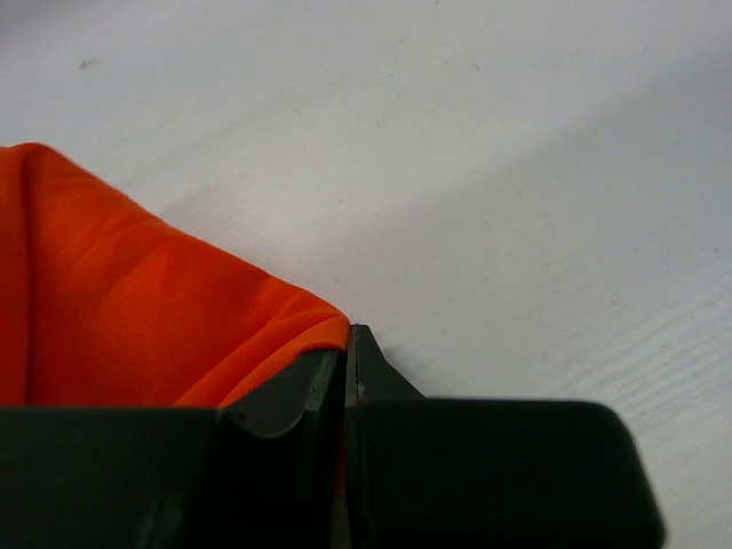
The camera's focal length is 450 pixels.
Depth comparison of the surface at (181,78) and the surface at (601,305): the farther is the surface at (181,78).
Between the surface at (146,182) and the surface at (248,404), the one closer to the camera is the surface at (248,404).
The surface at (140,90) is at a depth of 11.7 inches.
